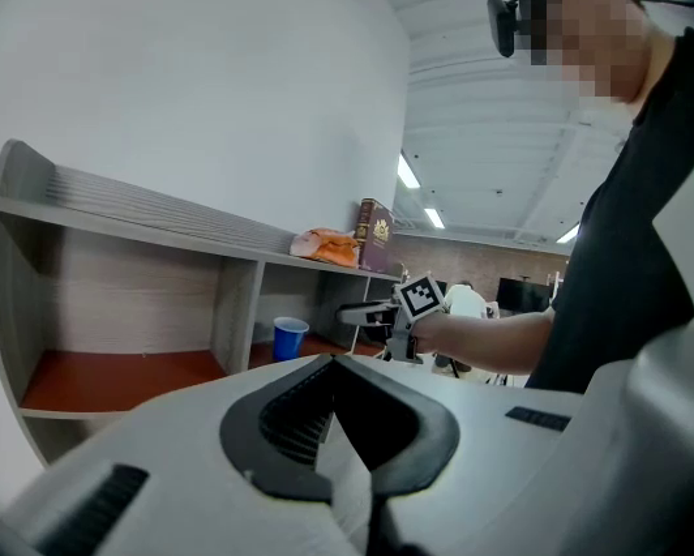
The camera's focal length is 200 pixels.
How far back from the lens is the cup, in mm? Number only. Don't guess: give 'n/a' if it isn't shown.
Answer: 370
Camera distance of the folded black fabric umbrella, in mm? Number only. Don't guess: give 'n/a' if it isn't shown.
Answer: n/a
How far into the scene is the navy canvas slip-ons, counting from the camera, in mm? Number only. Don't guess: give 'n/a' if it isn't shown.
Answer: n/a
